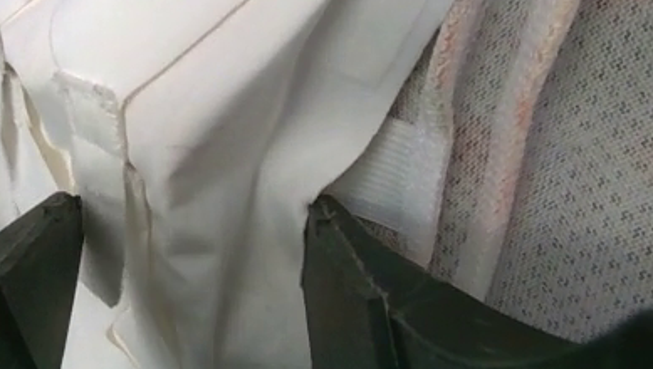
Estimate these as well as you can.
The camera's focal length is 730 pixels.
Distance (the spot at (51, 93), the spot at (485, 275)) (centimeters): 9.5
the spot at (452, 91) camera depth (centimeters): 13.5
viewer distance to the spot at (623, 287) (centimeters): 14.2
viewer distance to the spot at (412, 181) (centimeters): 14.1
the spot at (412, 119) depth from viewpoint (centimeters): 13.8
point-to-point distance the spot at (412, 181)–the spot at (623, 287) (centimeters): 4.2
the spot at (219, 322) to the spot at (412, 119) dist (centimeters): 5.8
